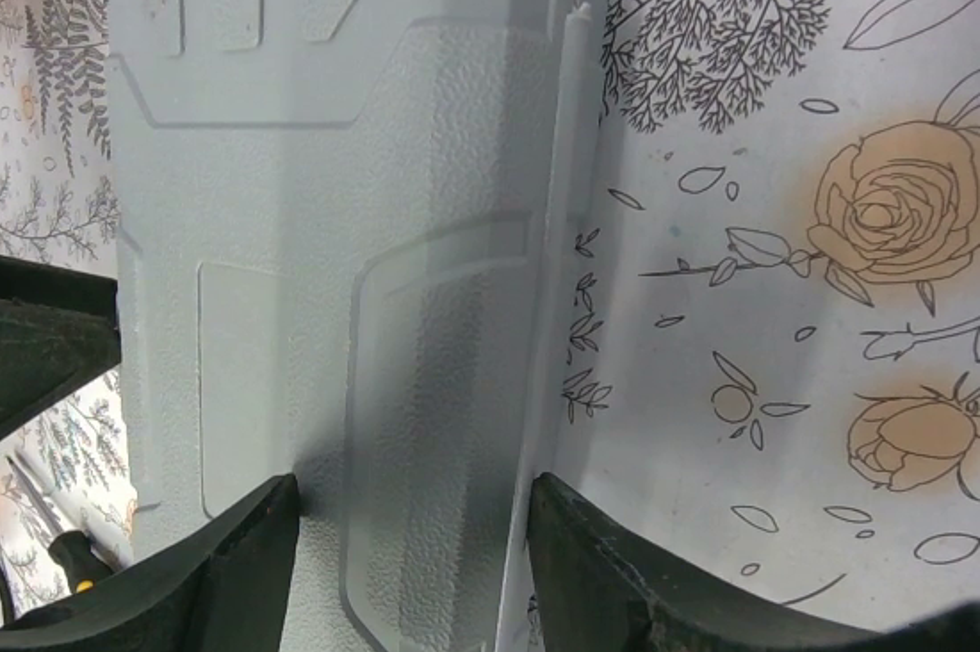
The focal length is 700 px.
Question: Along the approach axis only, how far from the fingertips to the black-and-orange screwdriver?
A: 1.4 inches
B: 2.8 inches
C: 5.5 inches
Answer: B: 2.8 inches

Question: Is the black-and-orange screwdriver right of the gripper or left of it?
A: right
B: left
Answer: B: left

